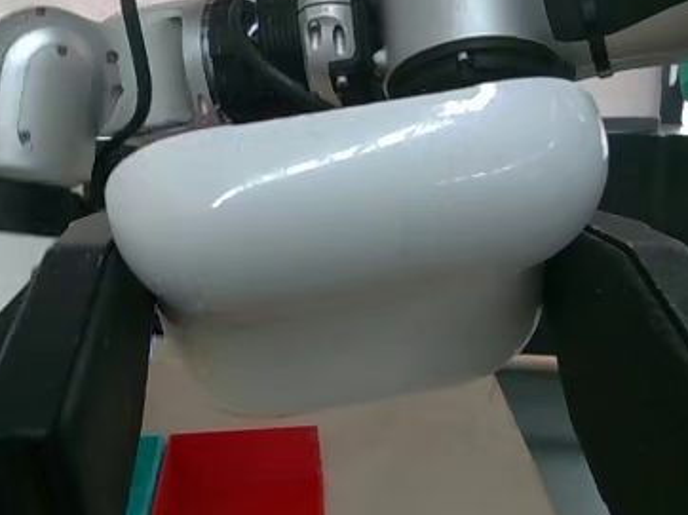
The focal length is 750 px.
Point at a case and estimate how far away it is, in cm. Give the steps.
Pixel: (369, 230)
Opposite edges: (149, 287), (588, 217)
Apparent size = √((588 - 149)² + (287 - 217)²) = 445 px
Real size ≈ 4.7 cm
Distance from the camera = focal length × real size / apparent size = 750 × 4.7 / 445 = 7.9 cm
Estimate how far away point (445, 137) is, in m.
0.07
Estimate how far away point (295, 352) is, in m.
0.09
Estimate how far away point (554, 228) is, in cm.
7.7
